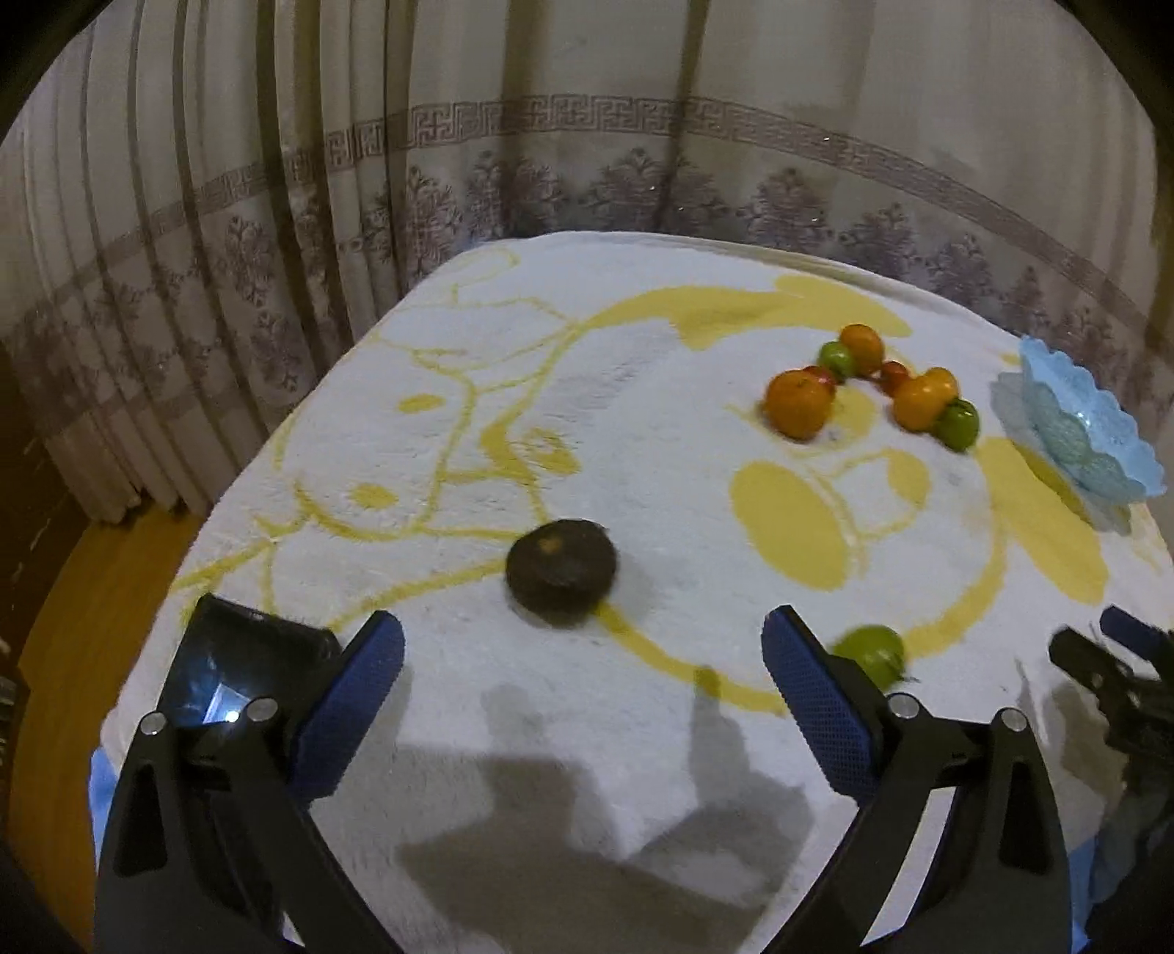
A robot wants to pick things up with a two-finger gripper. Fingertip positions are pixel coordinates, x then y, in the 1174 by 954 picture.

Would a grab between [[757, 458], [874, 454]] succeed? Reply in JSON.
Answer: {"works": false, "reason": "misses"}

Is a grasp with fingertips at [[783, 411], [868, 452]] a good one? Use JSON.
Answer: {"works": false, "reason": "finger_hits_object"}

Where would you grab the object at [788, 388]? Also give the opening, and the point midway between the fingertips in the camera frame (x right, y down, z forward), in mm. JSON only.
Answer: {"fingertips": [[744, 403], [839, 426]], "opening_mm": 60, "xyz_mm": [119, -39, 234]}

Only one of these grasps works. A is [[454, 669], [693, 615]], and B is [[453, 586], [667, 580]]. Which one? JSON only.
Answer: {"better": "B", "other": "misses"}

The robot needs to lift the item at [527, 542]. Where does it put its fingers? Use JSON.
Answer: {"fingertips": [[476, 578], [644, 578]]}

